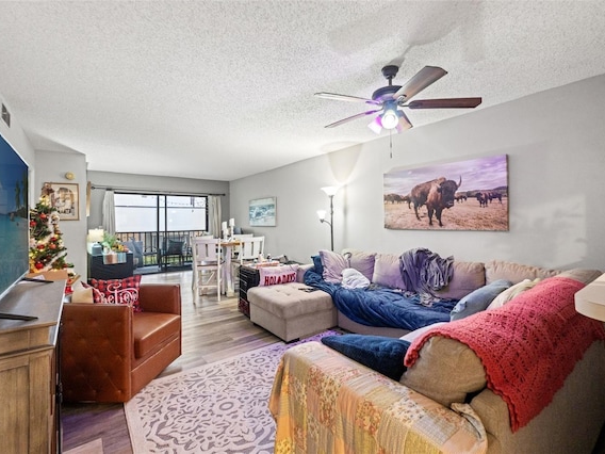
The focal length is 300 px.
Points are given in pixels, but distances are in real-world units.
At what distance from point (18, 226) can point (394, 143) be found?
3825mm

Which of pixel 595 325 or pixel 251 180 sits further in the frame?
pixel 251 180

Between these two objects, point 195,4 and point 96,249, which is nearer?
point 195,4

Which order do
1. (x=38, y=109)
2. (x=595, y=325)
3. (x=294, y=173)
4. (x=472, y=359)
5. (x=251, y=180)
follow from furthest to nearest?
1. (x=251, y=180)
2. (x=294, y=173)
3. (x=38, y=109)
4. (x=595, y=325)
5. (x=472, y=359)

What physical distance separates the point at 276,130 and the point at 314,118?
649 millimetres

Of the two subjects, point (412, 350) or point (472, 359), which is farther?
point (412, 350)

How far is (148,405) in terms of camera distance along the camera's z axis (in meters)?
2.19

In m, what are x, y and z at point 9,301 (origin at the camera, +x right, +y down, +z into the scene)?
(-1.39, 0.35, 1.47)

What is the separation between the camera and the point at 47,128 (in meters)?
3.78

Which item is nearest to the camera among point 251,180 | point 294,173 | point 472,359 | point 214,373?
point 472,359

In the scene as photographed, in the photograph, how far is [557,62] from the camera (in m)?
2.18

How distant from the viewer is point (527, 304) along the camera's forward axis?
1292 mm

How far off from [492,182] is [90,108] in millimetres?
4237

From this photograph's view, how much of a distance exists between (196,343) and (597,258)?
3.84 meters

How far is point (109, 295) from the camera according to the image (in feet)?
8.61

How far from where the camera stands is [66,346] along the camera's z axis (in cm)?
215

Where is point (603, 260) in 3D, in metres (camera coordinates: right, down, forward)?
(2.51, 0.28, 2.37)

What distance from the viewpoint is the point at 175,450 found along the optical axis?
176 centimetres

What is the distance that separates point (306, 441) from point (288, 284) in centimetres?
273

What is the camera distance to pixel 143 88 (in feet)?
8.82

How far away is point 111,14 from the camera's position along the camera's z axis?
68.5 inches

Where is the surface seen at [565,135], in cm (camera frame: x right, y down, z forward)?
(235, -81, 256)

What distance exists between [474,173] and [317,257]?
2226 millimetres
